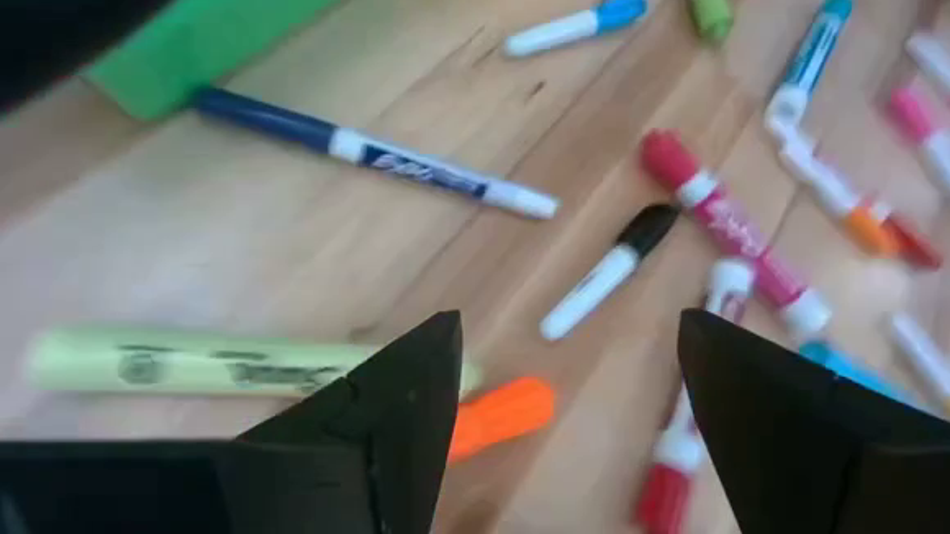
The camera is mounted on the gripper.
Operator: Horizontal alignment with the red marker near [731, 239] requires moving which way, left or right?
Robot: Right.
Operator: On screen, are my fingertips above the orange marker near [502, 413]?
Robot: Yes.
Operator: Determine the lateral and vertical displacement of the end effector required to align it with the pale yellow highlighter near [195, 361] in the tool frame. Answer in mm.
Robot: 104 millimeters left, 27 millimeters down.
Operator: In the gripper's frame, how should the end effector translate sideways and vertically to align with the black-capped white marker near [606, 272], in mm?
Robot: 22 millimeters right, 30 millimeters down.
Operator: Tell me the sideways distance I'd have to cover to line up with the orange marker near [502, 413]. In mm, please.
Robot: 19 millimeters left.
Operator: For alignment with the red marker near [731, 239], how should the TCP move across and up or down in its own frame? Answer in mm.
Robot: 83 millimeters right, 26 millimeters down.
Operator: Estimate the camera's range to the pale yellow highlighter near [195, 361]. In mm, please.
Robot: 149 millimeters.
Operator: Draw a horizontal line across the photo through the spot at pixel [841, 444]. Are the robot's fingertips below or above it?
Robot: Above.
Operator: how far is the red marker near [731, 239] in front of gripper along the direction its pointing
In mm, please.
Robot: 134 millimeters.
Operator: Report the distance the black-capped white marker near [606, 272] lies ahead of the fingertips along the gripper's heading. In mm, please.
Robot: 105 millimeters.
